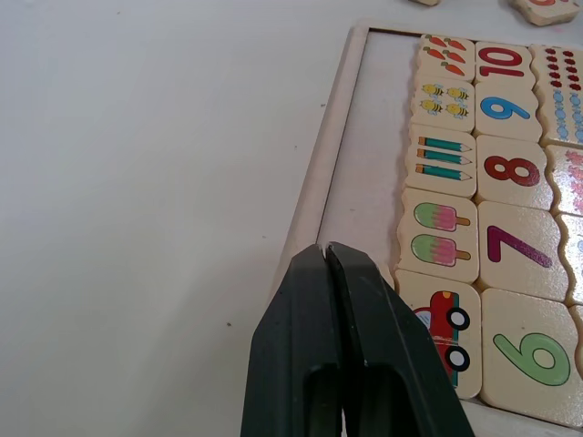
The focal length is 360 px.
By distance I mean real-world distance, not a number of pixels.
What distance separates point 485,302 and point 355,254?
0.053 m

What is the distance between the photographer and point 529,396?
0.327ft

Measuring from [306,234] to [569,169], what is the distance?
0.362 feet

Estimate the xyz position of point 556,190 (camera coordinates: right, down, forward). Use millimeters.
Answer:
(103, -11, 138)

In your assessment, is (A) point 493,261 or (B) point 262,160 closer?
(A) point 493,261

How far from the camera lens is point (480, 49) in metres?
0.187

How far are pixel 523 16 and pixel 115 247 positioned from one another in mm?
255

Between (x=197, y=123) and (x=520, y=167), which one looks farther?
(x=197, y=123)

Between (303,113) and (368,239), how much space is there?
0.072m

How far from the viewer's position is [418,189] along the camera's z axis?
5.45 inches

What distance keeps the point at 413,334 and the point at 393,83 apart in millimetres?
145

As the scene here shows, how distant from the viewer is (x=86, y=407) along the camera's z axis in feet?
0.334

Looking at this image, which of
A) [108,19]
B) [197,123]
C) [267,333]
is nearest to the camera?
[267,333]

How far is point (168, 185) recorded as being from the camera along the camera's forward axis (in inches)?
5.70

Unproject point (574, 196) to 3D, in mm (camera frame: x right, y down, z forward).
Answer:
(108, -8, 135)

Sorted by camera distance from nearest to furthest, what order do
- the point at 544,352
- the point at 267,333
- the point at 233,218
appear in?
the point at 267,333 < the point at 544,352 < the point at 233,218

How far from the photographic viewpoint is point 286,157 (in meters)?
0.152

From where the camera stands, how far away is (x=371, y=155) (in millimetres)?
150

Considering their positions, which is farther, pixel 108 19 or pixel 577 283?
pixel 108 19

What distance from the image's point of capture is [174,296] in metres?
0.120

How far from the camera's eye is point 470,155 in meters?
0.147

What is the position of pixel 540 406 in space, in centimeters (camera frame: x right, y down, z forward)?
(6.9, 5.2, 9.8)

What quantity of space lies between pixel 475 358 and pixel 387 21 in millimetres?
188
